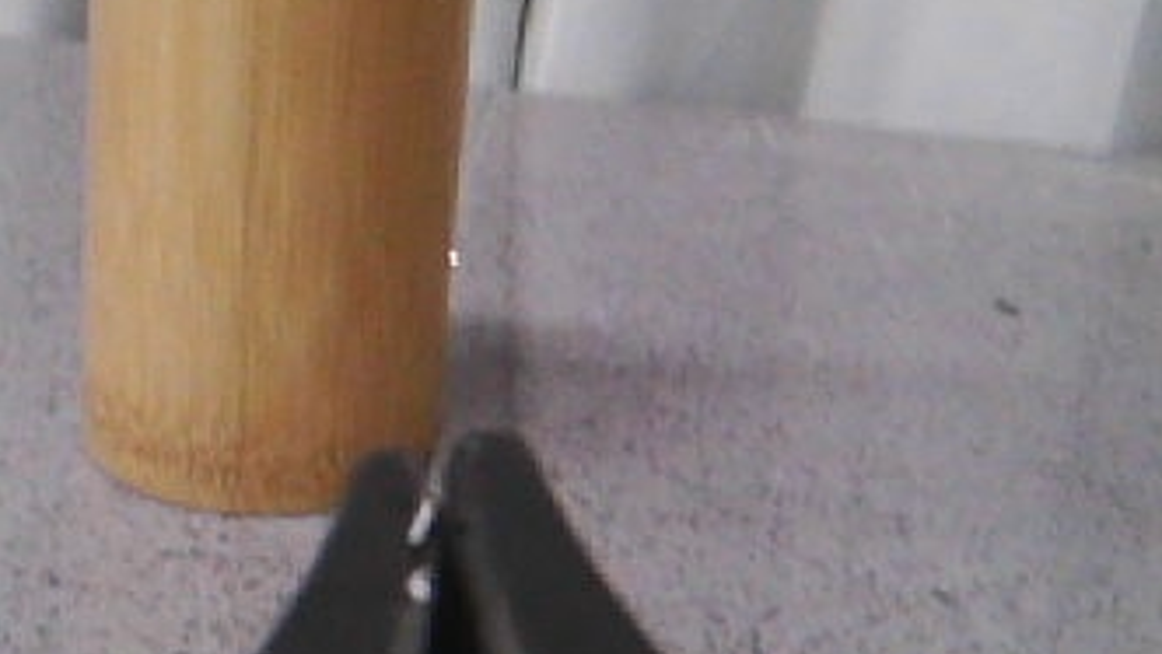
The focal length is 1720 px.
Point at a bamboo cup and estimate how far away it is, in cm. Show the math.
Location: (281, 1)
Edges: (88, 174), (452, 187)
Apparent span = √((452 - 88)² + (187 - 174)²) = 364 px
True span ≈ 7.4 cm
Depth = focal length × true span / apparent span = 1720 × 7.4 / 364 = 35.0 cm
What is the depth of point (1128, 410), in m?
0.446
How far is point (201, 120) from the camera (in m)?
0.330
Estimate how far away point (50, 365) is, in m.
0.418
